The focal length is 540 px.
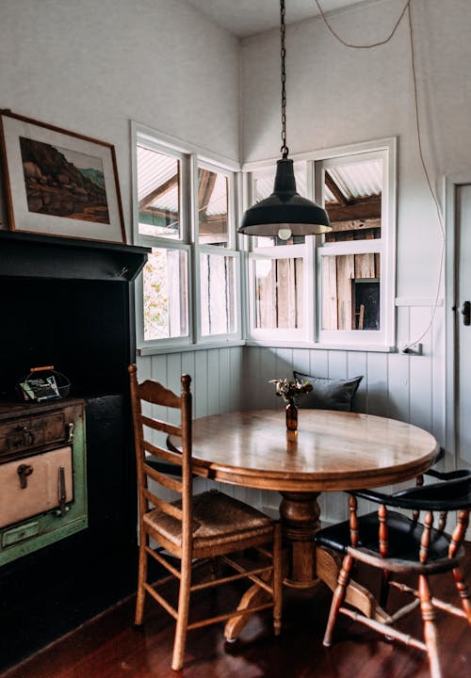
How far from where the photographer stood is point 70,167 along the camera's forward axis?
2.74m

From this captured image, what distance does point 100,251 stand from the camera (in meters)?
2.67

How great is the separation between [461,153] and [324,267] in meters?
1.12

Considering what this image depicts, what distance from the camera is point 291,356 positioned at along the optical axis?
12.8 feet

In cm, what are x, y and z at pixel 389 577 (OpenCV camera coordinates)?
(70, 108, 244)

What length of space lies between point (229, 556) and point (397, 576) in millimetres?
921

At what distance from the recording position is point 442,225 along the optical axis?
10.8ft

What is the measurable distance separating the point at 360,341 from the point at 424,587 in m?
1.96

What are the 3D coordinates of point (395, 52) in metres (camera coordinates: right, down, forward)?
(1.01, -1.81, 3.41)

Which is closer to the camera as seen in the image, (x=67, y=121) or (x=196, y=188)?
(x=67, y=121)

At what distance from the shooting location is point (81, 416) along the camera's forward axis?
267cm

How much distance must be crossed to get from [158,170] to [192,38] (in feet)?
3.18

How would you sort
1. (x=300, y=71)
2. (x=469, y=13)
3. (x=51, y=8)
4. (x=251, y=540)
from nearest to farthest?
(x=251, y=540) < (x=51, y=8) < (x=469, y=13) < (x=300, y=71)

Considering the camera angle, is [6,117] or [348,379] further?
[348,379]

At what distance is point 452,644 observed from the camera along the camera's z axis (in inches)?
88.5

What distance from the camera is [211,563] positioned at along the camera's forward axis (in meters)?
2.70

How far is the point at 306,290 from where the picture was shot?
12.7 feet

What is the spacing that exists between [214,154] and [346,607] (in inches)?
115

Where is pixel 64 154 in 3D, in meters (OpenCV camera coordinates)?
(-0.86, -0.93, 2.71)

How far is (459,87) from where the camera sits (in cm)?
321

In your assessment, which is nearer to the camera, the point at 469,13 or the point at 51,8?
the point at 51,8

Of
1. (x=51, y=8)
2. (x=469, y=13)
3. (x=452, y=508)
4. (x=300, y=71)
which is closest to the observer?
(x=452, y=508)

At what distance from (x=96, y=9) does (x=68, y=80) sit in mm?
488
